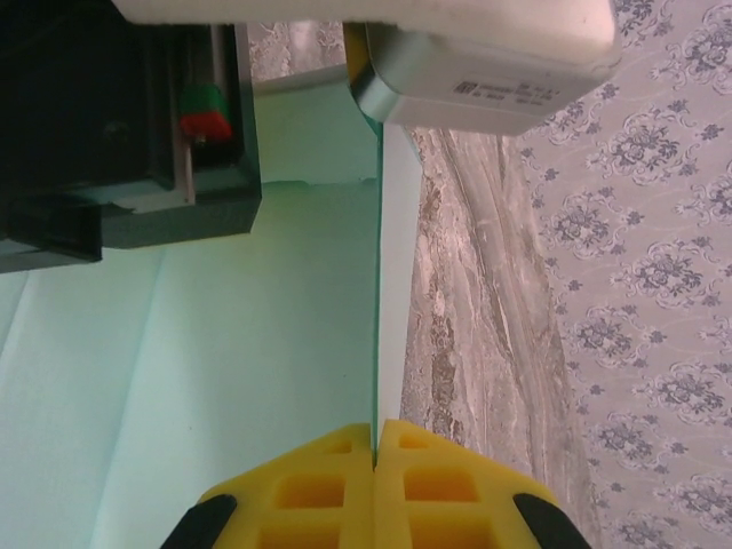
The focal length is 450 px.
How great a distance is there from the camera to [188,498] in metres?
0.149

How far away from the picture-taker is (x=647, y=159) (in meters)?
0.389

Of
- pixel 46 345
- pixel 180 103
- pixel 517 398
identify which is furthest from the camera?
pixel 517 398

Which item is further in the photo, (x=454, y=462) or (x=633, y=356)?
(x=633, y=356)

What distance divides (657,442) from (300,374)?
0.454 metres

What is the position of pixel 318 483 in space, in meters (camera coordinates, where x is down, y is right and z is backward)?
(0.034, -0.008, -0.072)

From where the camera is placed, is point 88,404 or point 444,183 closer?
point 88,404

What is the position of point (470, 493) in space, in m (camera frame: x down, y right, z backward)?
(0.033, 0.016, -0.067)

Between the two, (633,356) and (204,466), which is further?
(633,356)

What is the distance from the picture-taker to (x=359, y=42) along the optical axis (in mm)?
63

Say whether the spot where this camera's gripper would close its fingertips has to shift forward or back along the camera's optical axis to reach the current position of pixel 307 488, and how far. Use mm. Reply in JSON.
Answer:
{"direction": "back", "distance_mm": 21}

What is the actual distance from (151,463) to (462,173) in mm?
284

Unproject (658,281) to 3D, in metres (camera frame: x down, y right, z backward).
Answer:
(0.006, 0.268, -0.409)

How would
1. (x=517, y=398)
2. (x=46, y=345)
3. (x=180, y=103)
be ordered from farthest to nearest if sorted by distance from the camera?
(x=517, y=398) > (x=46, y=345) > (x=180, y=103)

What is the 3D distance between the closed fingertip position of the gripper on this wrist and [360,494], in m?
0.029

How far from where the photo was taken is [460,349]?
31.5 cm

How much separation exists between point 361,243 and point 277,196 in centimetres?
3.7

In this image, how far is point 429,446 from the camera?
3.09 inches

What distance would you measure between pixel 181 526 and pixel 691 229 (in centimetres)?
45.2

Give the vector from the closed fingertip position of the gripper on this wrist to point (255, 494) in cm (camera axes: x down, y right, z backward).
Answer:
(-0.3, -1.7, 2.9)

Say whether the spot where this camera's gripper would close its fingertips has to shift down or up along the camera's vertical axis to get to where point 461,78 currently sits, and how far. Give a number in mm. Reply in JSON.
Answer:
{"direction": "up", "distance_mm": 63}

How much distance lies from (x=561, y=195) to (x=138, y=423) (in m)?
0.418

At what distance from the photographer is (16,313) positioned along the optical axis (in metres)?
0.129

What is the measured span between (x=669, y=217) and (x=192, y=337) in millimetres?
408

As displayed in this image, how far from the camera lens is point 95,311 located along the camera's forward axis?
0.488 ft

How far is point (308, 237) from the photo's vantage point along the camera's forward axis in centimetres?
15.8

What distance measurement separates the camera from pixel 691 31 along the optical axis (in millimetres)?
350
